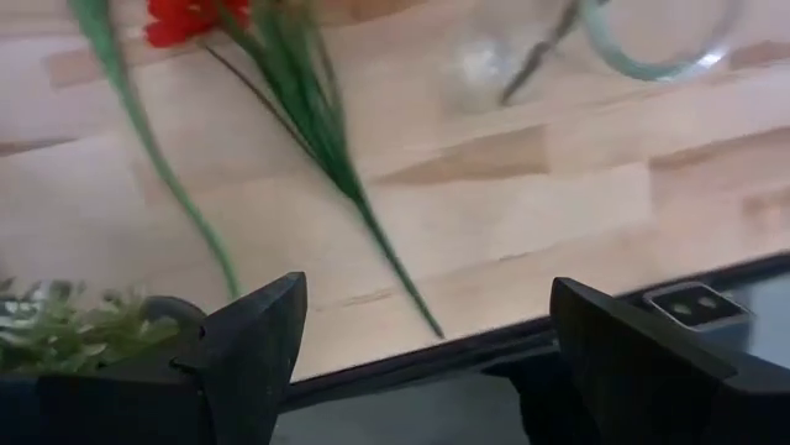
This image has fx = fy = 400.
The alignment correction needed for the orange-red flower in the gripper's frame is 12.1 cm to the left and 8.7 cm up.
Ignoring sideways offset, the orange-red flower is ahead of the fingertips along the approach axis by 13.7 cm.
